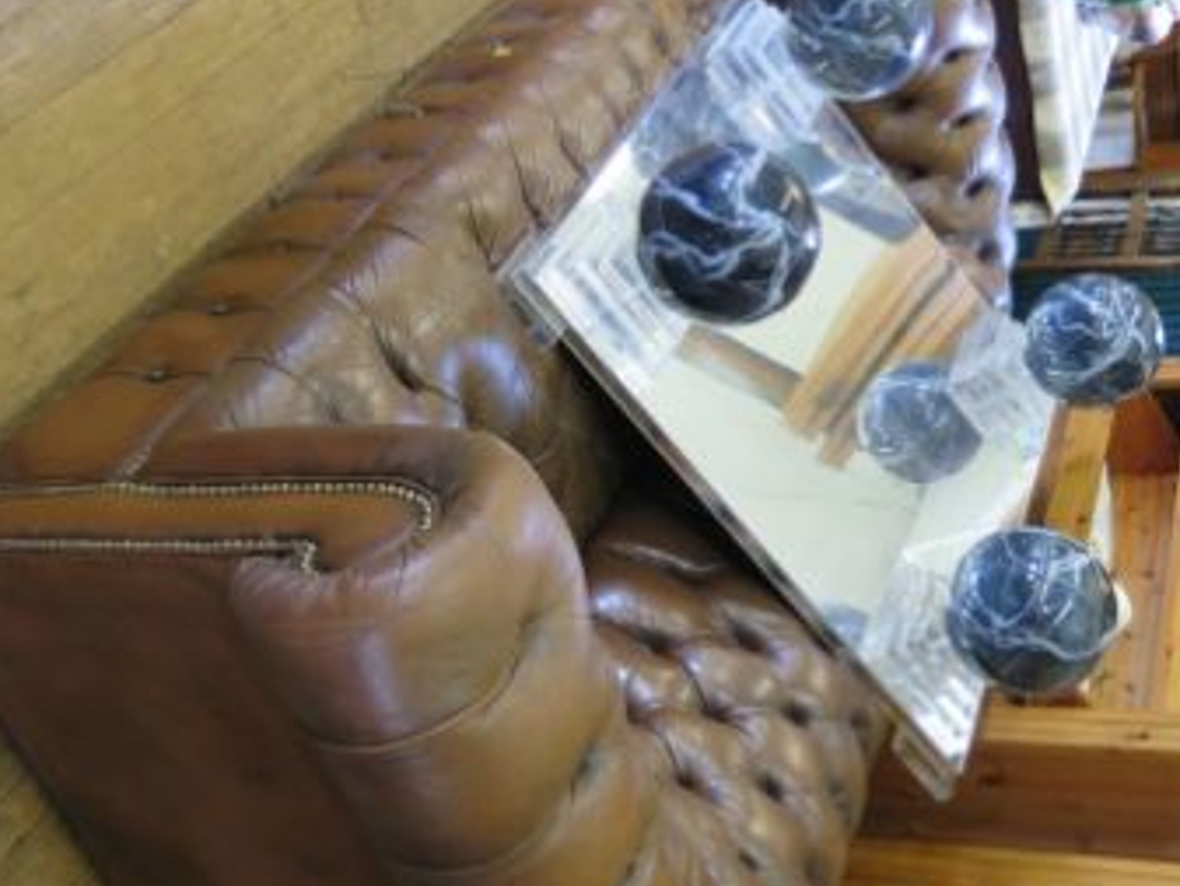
9.3 centimeters wide hole, the dark marbled glass sphere at (730,232) pass or not
Return a boolean. false
At what distance from the camera does the dark marbled glass sphere at (730,232) appear? I need it in centimetres. A rough figure will do. about 221 centimeters
